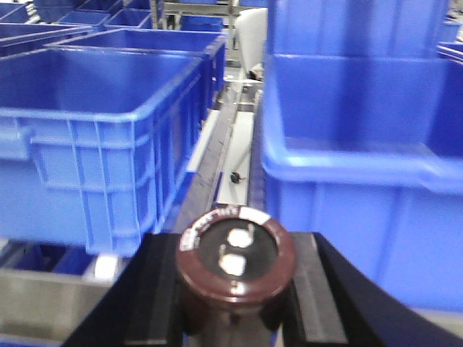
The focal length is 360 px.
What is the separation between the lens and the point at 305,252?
0.331 feet

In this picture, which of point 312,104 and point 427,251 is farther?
point 312,104

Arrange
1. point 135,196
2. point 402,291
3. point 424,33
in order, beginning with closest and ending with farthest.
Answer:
1. point 402,291
2. point 135,196
3. point 424,33

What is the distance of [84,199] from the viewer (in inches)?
14.95

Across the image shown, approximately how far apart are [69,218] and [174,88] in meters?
0.200

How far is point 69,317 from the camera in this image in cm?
36.9

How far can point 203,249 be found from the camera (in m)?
0.090

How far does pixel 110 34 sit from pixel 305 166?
0.883 meters

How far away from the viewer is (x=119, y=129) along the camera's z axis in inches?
13.51

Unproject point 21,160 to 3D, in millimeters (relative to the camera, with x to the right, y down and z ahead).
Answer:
(-215, -1, 371)

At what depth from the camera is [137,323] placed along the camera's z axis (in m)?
0.075

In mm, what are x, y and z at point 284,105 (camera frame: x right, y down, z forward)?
(105, -112, 704)

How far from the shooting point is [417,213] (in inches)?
11.46

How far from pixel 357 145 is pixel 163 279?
665mm

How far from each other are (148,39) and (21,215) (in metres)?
0.789

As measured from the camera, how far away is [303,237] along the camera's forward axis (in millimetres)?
108

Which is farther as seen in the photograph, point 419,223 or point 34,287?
point 34,287

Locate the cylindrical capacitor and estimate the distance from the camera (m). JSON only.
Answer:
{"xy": [235, 249], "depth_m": 0.089}

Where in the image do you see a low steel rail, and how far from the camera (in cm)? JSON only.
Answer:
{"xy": [43, 293], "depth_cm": 36.0}
